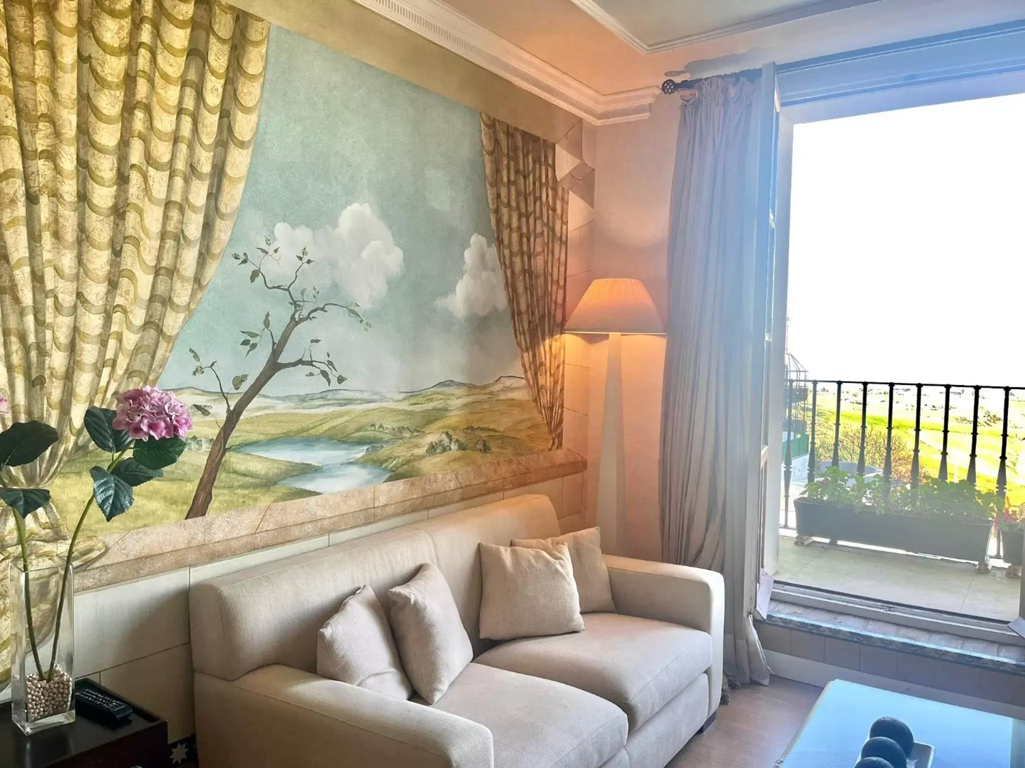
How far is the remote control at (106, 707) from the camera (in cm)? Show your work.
Opposite edges: (73, 695), (130, 720)
Actual span across the line of sight ≈ 15.3 cm
Apparent span = √((130 − 73)² + (720 − 695)²) = 62 px
Focal length ≈ 780 px
Distance = focal length × actual span / apparent span = 780 × 15.3 / 62 = 192.5 cm
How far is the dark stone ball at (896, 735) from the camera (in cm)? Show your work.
Opposite edges: (872, 724), (914, 745)
Actual span across the line of sight ≈ 13.5 cm
Apparent span = √((914 − 872)² + (745 − 724)²) = 47 px
Distance = focal length × actual span / apparent span = 780 × 13.5 / 47 = 224.0 cm
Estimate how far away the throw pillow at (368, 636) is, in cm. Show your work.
Opposite edges: (366, 585), (366, 689)
Actual span across the line of sight ≈ 30.7 cm
Apparent span = 689 − 585 = 104 px
Distance = focal length × actual span / apparent span = 780 × 30.7 / 104 = 230.2 cm
